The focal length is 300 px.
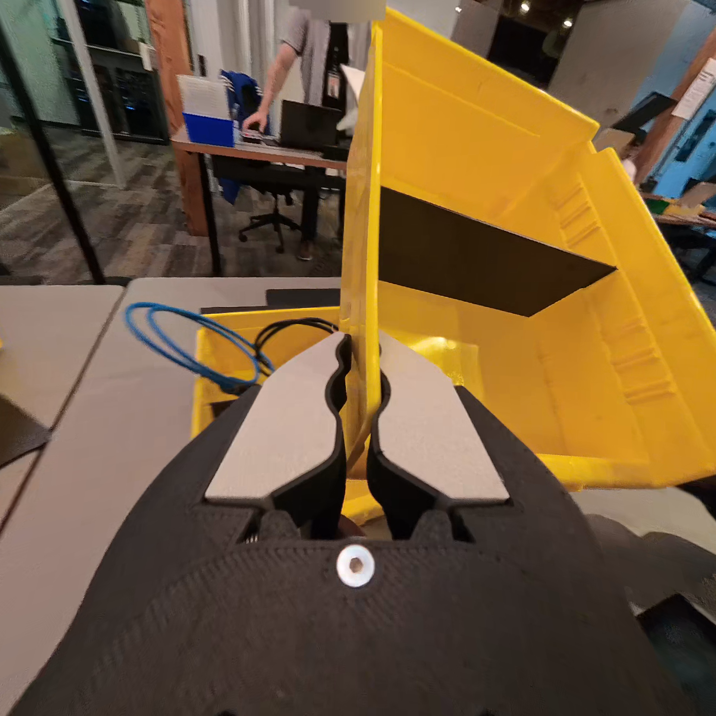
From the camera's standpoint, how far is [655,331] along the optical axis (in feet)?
0.647

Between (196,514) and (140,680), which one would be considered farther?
(196,514)

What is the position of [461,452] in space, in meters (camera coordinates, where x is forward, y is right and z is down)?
(0.072, 0.025, 0.023)

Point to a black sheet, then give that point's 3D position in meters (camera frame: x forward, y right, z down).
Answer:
[302, 296], at (0.695, -0.129, -0.142)

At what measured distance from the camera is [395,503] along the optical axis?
0.071 m

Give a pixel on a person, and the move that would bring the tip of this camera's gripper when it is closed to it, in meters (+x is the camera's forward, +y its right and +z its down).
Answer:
(310, 58), offset (1.587, -0.276, -1.715)

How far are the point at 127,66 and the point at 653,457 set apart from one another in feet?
22.793

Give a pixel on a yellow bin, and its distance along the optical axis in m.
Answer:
(503, 387), 0.234 m

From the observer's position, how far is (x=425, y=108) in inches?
9.86

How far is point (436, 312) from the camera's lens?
0.795ft

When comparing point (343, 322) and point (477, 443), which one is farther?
point (343, 322)

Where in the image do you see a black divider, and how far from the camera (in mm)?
(484, 263), 221 mm

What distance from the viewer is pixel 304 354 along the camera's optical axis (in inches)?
4.26

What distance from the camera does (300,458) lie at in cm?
7.1

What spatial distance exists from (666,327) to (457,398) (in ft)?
0.655

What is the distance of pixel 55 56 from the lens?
13.024ft

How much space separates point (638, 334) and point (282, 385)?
0.243 metres

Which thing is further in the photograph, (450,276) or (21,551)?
(21,551)

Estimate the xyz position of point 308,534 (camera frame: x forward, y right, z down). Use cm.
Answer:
(25.2, -4.2, 14.8)

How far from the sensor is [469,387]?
0.739 feet

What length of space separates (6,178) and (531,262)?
14.067ft
